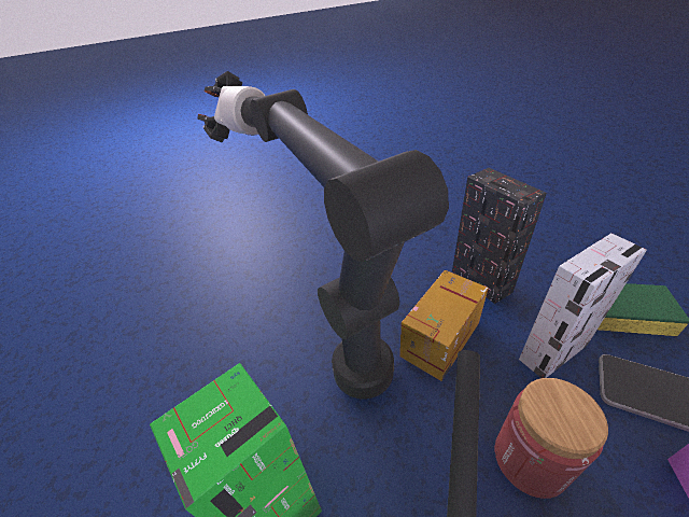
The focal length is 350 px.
Estimate the true distance between the sponge at (645,311) and pixel (141,93). Use a full sentence.
=> The 3D distance between the sponge at (645,311) and pixel (141,93) comes to 209.7 centimeters.
Which is at less depth: pixel (492,365) or pixel (531,481)? Use a full sentence.
=> Between pixel (492,365) and pixel (531,481), the one closer to the camera is pixel (531,481).
Estimate the distance that separates pixel (531,481) and the box at (441,323). Tell me briefly.
=> Pixel (531,481) and the box at (441,323) are 17.7 centimeters apart.
Who is nearer to the camera, pixel (141,93) or the box at (441,323)? Use a full sentence.
=> Of the box at (441,323) and pixel (141,93), the one nearer the lens is the box at (441,323).
Let me know the depth of pixel (429,498). Use a full sentence.
=> The estimated depth of pixel (429,498) from the camera is 36.4 centimeters.
